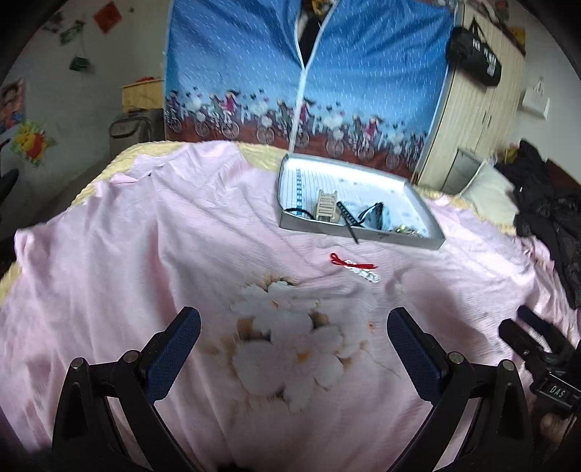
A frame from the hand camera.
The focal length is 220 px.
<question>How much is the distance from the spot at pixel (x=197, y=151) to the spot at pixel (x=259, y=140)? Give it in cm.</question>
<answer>About 71.8 cm</answer>
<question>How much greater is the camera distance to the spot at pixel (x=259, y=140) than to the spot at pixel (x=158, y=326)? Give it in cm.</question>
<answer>About 92.2 cm</answer>
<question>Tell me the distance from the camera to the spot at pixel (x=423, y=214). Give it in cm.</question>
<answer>About 47.2 cm</answer>
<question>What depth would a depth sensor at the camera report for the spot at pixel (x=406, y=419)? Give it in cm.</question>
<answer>About 14.6 cm</answer>
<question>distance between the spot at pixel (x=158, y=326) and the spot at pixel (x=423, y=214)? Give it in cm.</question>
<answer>About 55.5 cm</answer>
